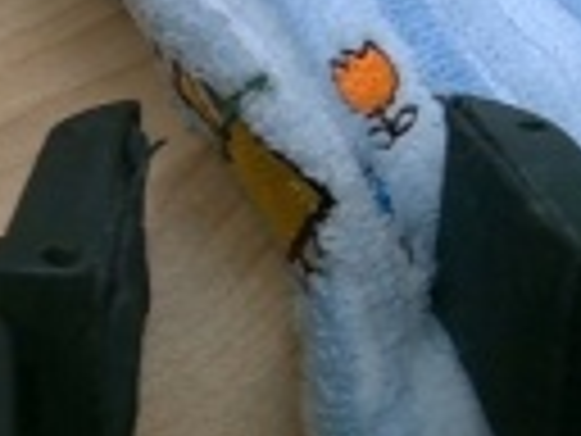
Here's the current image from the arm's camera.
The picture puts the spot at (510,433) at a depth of eight centimetres.
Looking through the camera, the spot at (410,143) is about ten centimetres away.
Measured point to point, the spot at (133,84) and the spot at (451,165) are five centimetres apart.
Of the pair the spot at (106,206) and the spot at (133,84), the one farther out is the spot at (133,84).
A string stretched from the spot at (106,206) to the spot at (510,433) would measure four centimetres.
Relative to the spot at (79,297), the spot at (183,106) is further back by five centimetres.
